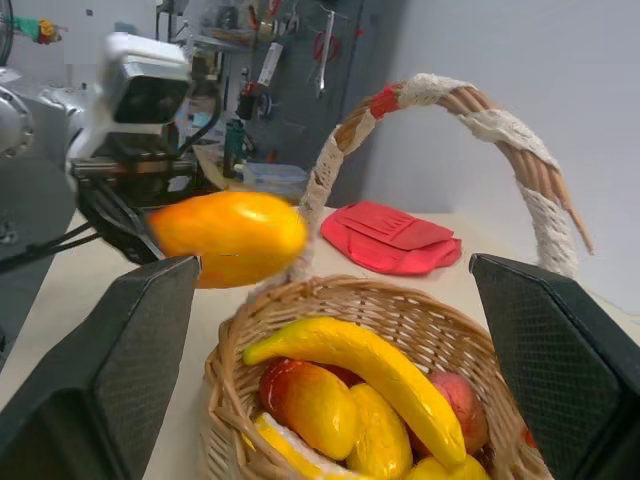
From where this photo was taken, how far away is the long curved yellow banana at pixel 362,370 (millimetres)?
About 278 millimetres

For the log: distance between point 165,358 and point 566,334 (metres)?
About 0.073 metres

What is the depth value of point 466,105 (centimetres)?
About 17.7 centimetres

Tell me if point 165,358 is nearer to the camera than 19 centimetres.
Yes

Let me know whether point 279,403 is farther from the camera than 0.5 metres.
No

